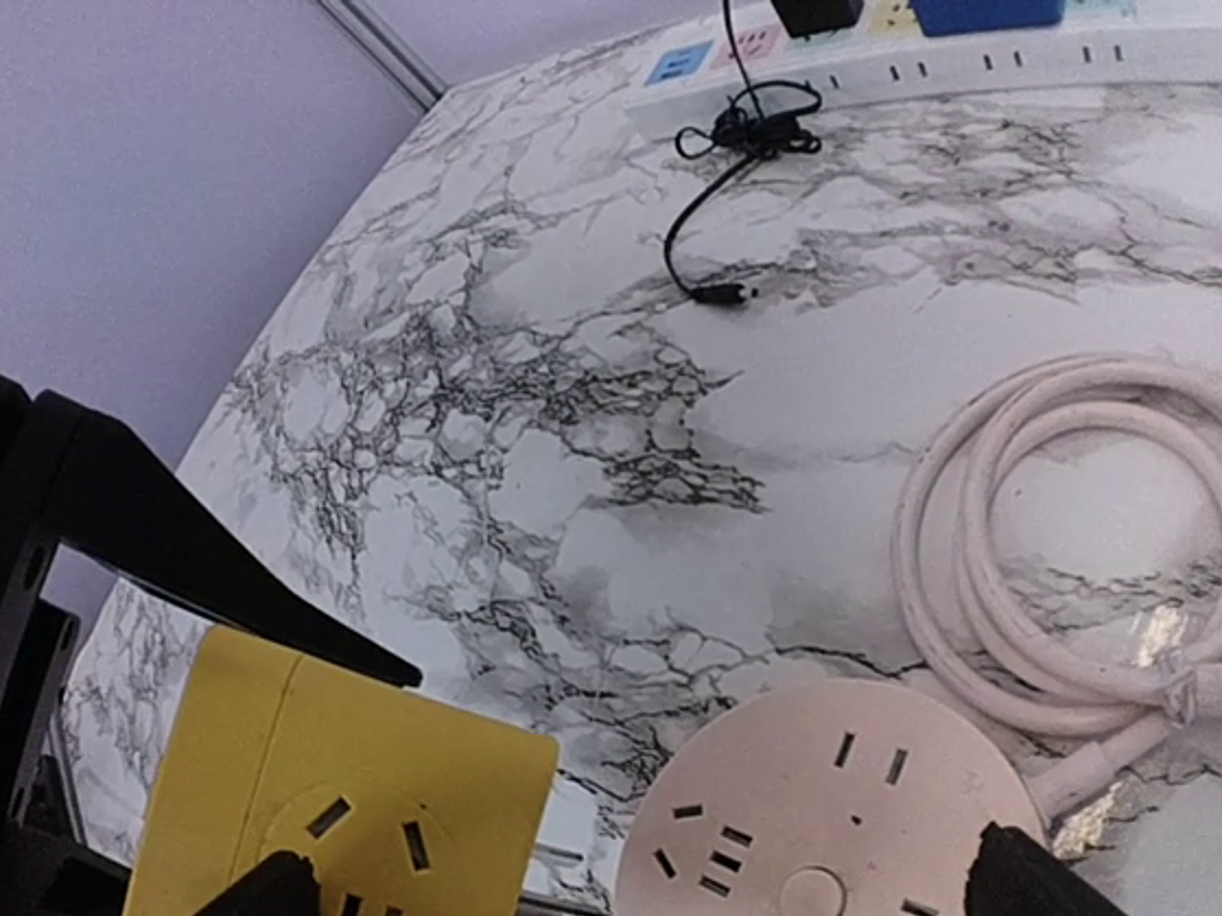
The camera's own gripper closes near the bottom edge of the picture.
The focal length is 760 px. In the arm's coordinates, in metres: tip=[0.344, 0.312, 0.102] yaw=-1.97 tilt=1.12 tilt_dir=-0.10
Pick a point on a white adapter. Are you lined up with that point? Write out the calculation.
White adapter: pixel (803, 847)
Where the gripper would land if lowered vertically: (801, 912)
Error right in the picture ~ 0.001 m
Error up in the picture ~ 0.015 m
Picture right, in the arm's axes = (cos(yaw), sin(yaw)) = (cos(-1.97), sin(-1.97)) = (-0.389, -0.921)
Picture up, in the arm's axes = (-sin(yaw), cos(yaw)) = (0.921, -0.389)
Move = error right * picture right + error up * picture up = 0.001 * (-0.389, -0.921) + 0.015 * (0.921, -0.389) = (0.013, -0.007) m
Target = tip + move = (0.344, 0.312) + (0.013, -0.007) = (0.357, 0.305) m
Distance to move = sqrt(0.013**2 + (-0.007)**2) = 0.015 m
Lined up (within 0.02 m)? 0.015 < 0.02, so yes
